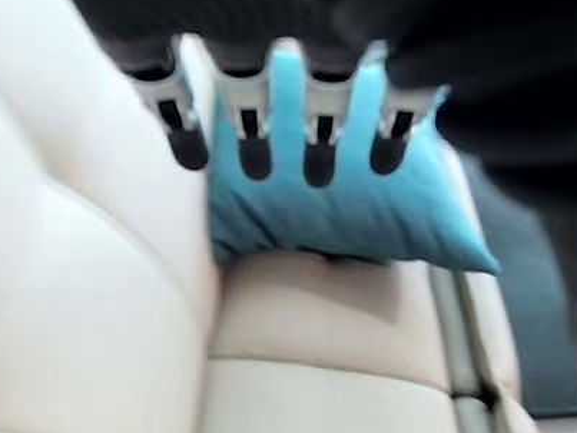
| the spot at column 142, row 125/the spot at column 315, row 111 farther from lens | The spot at column 142, row 125 |
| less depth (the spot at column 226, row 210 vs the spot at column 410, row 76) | The spot at column 410, row 76 |
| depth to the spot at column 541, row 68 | 8.0 cm |
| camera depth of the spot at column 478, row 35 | 8.0 cm |
